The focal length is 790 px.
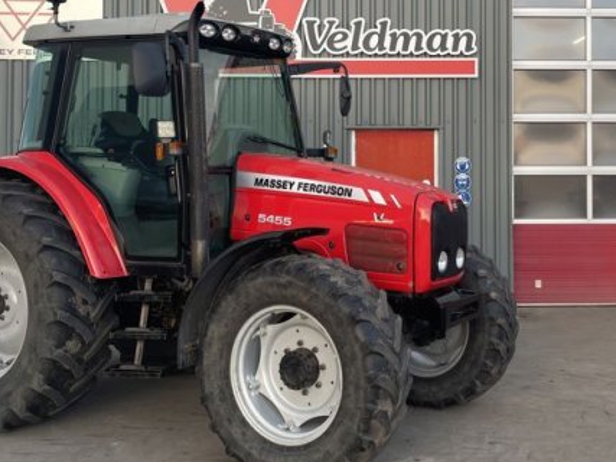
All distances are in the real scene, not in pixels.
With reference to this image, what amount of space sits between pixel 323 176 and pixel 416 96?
483 centimetres

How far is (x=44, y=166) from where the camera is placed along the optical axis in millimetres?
5096

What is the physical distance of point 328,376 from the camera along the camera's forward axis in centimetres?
413

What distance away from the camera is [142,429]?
517cm

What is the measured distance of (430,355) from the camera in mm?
5425

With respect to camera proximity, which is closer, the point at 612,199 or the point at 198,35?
the point at 198,35

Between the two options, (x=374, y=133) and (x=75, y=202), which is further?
(x=374, y=133)

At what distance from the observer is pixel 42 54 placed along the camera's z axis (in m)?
5.25

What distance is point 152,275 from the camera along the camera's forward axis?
480 cm

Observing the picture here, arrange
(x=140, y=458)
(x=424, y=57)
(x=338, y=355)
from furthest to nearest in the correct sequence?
(x=424, y=57), (x=140, y=458), (x=338, y=355)

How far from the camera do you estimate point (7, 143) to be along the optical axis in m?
9.57

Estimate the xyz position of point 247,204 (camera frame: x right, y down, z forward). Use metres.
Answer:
(-0.34, -0.16, 4.70)

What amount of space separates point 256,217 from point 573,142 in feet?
19.1

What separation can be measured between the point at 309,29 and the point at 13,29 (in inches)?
132

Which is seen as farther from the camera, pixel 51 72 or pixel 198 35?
pixel 51 72

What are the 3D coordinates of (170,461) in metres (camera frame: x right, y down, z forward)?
(-0.73, 1.24, 4.59)

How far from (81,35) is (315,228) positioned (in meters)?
1.91

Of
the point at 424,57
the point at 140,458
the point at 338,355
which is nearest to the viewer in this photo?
the point at 338,355

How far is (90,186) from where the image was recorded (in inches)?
197

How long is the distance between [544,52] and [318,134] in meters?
2.95

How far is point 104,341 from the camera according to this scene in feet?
16.0

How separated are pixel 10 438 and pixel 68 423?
14.8 inches

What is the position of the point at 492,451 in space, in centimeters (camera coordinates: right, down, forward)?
(106, 126, 457)
